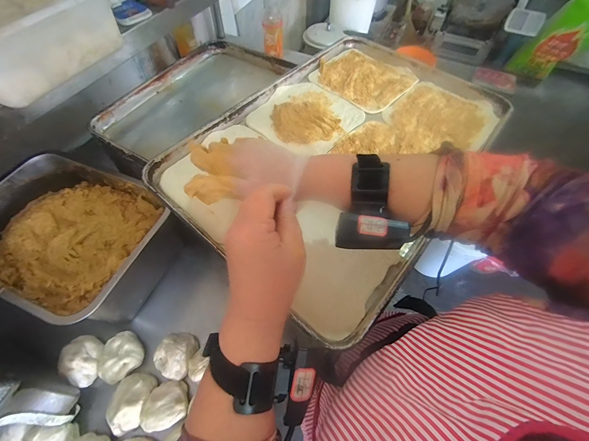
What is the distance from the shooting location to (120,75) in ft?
2.76

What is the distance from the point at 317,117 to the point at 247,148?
0.808ft

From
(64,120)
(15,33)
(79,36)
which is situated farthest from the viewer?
(64,120)

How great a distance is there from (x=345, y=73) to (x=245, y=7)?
0.98 metres

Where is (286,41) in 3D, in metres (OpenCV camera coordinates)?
(-0.053, -1.127, 1.644)

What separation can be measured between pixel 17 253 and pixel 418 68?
0.88 metres

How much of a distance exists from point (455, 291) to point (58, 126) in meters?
1.74

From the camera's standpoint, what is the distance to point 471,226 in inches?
9.88

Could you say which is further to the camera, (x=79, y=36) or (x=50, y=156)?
(x=50, y=156)

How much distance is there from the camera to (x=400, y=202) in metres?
0.26

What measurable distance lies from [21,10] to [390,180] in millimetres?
666

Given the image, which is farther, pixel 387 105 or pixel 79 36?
pixel 387 105

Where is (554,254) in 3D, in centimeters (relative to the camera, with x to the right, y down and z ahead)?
(20.4, 2.7, 20.5)

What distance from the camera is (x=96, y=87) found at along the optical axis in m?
0.79

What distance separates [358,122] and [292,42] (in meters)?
1.57

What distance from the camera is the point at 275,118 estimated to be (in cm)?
49.5

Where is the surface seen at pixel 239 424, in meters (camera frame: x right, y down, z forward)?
(-0.041, 0.153, 0.196)

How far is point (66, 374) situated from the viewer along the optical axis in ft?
1.44

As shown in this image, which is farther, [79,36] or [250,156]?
[79,36]

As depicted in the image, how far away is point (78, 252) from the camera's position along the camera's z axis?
0.49m

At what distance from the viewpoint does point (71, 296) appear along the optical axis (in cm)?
42.2

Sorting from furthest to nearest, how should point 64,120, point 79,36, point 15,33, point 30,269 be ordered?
point 64,120, point 30,269, point 79,36, point 15,33

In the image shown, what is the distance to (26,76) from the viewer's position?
0.37 meters
